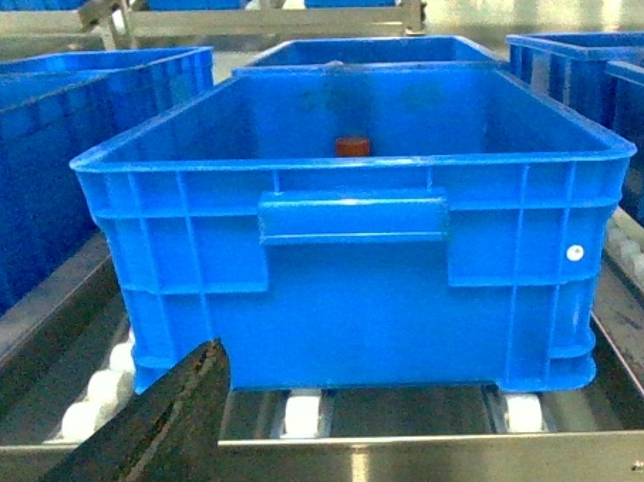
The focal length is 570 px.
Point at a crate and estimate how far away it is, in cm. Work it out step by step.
Position in the image: (351, 250)
Edges: (93, 215), (610, 215)
Size in pixels = 610 - 93 = 517 px
Physical size ~ 29.5 cm
Distance = focal length * physical size / size in pixels = 570 * 29.5 / 517 = 32.5 cm
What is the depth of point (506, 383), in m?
0.37
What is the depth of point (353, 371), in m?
0.37
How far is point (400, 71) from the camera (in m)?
0.70
